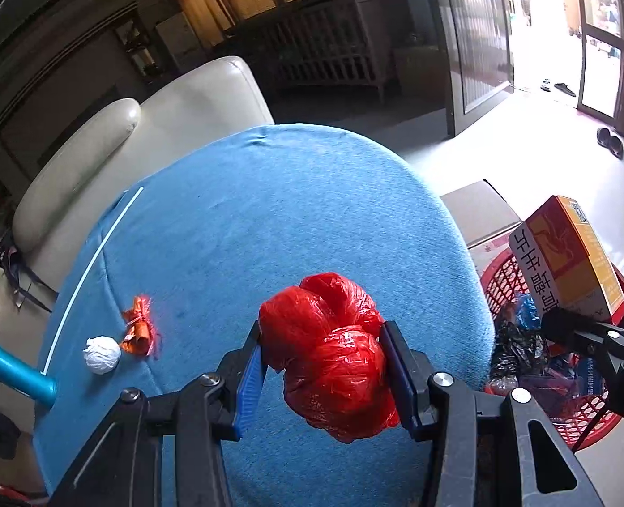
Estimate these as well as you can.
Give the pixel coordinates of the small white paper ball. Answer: (102, 355)
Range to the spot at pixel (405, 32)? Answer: 140.8 centimetres
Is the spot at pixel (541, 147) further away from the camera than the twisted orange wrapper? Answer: Yes
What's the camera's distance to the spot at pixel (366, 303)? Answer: 11.3 centimetres
